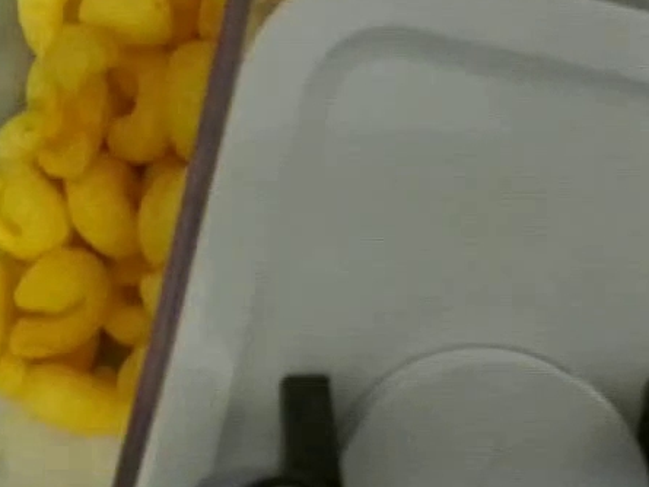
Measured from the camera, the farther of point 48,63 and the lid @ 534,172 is point 48,63.
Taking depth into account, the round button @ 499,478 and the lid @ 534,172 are 1.9 inches apart.
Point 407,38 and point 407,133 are 0.6 inches apart.
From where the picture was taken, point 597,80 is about 6.8 inches away.
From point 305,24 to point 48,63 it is 6.2 inches.
